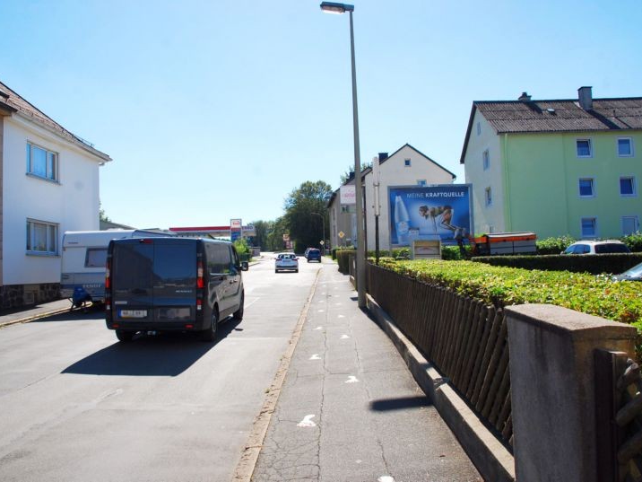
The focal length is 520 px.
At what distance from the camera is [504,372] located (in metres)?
3.80

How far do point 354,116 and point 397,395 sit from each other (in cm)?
1119

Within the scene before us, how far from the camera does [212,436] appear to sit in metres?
4.97

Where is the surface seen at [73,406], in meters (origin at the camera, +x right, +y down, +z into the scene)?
(-2.85, 1.90, 5.96)

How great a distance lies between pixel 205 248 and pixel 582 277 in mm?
6920

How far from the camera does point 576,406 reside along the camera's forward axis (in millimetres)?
2390

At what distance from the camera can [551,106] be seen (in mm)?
38958

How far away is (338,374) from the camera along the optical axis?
7236 millimetres

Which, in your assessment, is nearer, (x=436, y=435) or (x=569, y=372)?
(x=569, y=372)

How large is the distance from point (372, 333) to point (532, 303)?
282 inches

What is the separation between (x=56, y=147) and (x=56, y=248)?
4.11 meters

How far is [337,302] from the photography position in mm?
17029

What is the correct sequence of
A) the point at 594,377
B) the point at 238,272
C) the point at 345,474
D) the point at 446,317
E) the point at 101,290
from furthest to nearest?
1. the point at 101,290
2. the point at 238,272
3. the point at 446,317
4. the point at 345,474
5. the point at 594,377

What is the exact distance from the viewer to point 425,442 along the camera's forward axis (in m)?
4.51

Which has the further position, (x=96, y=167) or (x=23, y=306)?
(x=96, y=167)

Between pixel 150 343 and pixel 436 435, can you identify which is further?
pixel 150 343

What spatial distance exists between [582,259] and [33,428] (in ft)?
74.7

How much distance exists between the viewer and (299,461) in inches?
167

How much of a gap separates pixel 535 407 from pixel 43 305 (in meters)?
18.9

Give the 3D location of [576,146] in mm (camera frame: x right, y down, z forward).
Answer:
(17612, -6502, 36342)

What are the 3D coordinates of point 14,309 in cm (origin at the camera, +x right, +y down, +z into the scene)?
(-1009, 225, 1698)

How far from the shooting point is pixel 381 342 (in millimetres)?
9437

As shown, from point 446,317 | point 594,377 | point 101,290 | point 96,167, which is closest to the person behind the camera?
point 594,377
